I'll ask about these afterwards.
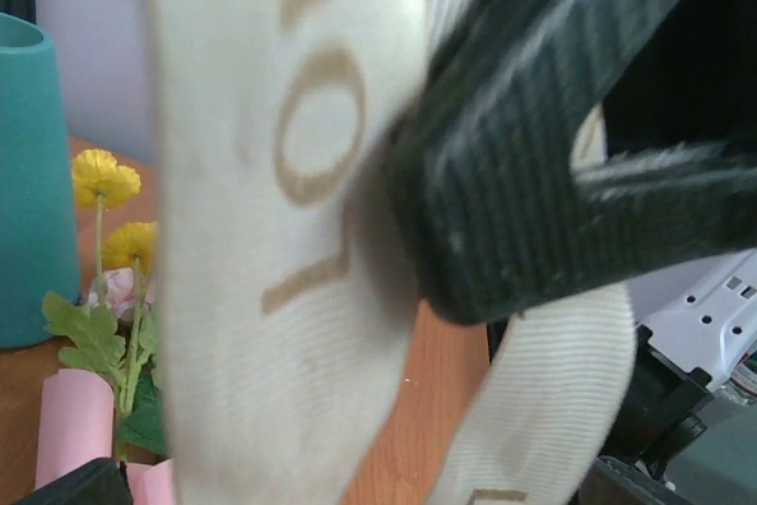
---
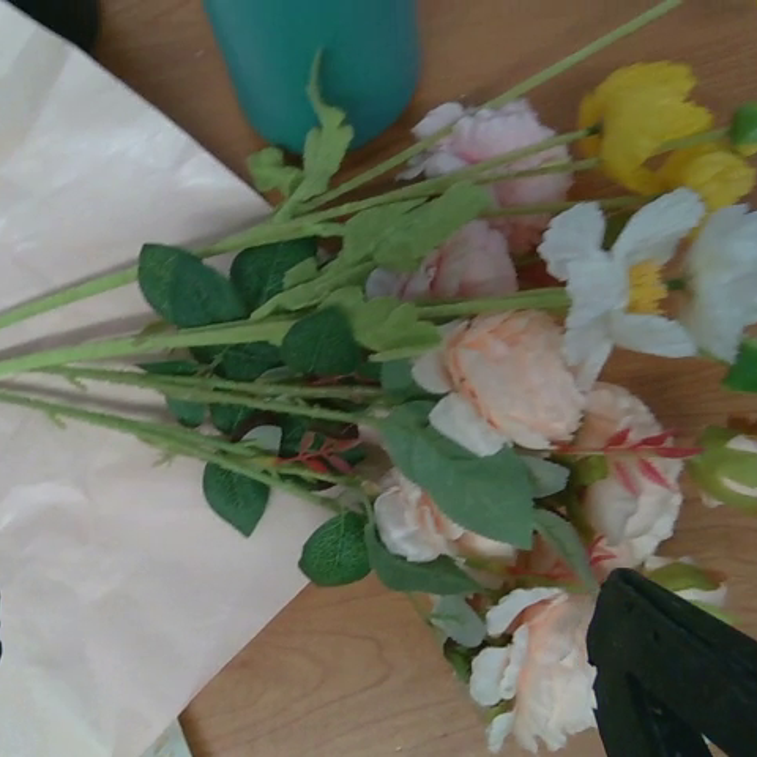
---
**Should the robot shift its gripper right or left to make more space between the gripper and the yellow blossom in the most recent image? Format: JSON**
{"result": "left"}

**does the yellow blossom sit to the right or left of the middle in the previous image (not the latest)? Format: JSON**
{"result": "left"}

